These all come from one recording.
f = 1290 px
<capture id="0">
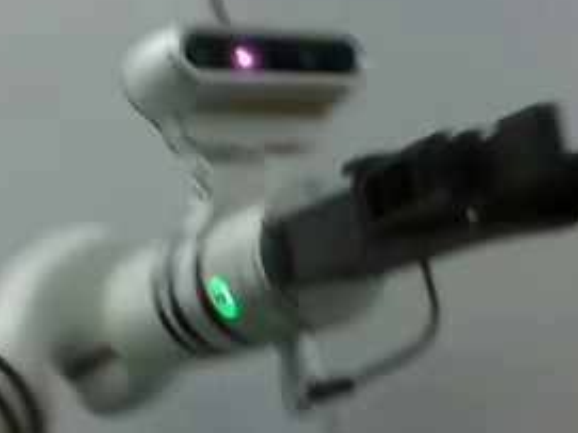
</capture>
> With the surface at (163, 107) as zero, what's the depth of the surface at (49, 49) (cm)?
24.8
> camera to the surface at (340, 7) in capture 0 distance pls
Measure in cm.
74.8
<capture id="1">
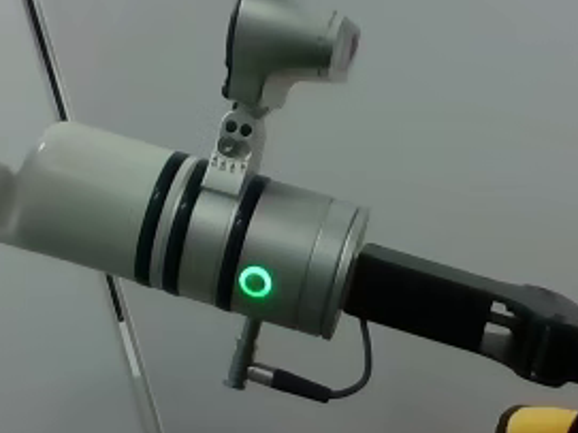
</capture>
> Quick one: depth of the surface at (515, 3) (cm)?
77.1
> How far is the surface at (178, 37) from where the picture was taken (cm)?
74.6
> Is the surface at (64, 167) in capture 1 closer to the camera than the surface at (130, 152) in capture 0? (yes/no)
yes
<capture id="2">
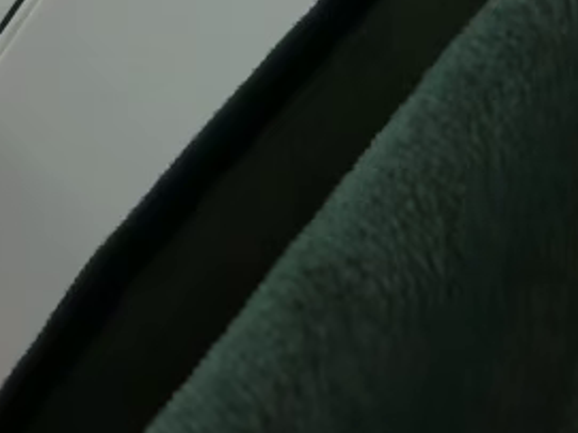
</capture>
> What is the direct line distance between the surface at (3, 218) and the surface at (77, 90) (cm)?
7.6
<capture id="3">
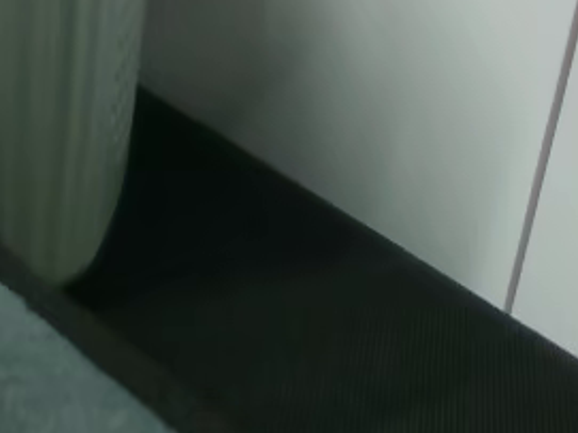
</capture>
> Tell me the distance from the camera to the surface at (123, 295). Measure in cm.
52.9
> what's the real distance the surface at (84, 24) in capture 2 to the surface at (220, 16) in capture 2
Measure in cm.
7.8
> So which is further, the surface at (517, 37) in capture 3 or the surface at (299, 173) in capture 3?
surface at (299, 173) in capture 3
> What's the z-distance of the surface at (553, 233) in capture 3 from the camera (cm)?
51.2
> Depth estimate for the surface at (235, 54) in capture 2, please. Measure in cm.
71.0
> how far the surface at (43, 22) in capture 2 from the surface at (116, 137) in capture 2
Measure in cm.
6.7
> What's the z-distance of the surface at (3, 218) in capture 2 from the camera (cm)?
64.4
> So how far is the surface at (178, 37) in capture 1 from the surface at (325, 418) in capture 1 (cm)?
23.3
